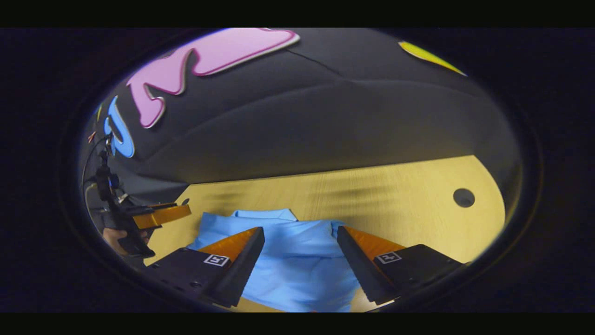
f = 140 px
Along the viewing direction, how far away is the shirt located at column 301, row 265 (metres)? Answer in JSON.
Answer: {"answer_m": 0.172}
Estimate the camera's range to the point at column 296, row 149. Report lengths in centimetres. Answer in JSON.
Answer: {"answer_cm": 27.6}
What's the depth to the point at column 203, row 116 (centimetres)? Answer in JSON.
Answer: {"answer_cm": 19.4}
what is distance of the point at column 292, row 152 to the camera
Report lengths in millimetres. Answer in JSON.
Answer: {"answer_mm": 284}
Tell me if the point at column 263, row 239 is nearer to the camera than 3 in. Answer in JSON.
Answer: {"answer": false}
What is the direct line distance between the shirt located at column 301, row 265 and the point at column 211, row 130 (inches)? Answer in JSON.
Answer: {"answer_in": 12.7}
